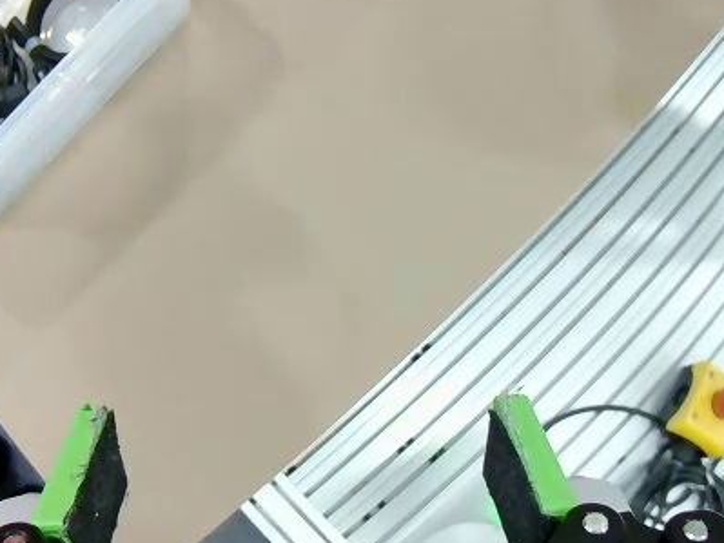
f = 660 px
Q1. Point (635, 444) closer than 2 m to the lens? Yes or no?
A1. Yes.

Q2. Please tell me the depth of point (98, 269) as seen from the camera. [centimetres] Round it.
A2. About 53 cm.

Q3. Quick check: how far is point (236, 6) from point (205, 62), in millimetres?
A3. About 62 mm.

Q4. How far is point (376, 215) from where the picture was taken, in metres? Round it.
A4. About 0.54 m.

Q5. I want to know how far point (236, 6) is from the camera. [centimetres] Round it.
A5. About 56 cm.

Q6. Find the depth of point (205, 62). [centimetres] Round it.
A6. About 55 cm.

